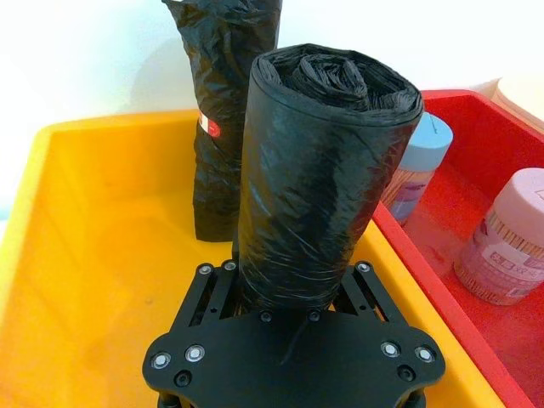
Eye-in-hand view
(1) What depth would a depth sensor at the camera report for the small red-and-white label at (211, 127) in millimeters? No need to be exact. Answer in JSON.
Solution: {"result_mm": 194}
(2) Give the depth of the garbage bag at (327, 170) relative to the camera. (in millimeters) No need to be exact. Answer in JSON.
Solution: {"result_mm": 83}
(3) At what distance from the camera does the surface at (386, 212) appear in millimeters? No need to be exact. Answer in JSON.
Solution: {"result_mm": 187}
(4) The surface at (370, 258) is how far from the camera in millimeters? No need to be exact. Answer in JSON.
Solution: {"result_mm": 168}
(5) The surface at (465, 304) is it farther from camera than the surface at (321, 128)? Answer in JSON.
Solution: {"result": true}
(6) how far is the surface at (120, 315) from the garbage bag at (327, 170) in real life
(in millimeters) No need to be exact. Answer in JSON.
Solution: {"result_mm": 179}
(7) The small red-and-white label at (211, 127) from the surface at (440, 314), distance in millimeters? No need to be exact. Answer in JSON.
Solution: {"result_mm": 151}
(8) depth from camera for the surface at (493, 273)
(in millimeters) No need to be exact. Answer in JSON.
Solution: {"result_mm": 212}
